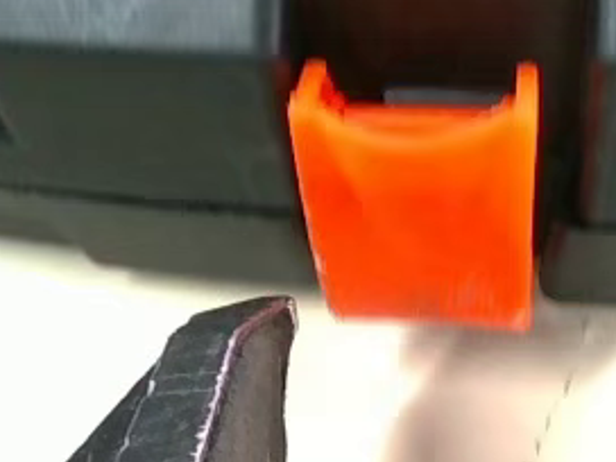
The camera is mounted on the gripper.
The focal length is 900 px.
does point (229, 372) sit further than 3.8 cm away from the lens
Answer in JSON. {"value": true}
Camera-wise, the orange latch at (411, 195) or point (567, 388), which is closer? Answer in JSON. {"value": "orange latch at (411, 195)"}
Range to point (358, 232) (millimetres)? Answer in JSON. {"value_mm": 102}
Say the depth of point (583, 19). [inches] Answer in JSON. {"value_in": 3.7}
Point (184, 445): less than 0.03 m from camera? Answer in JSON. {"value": false}
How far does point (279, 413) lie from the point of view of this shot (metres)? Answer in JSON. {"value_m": 0.109}
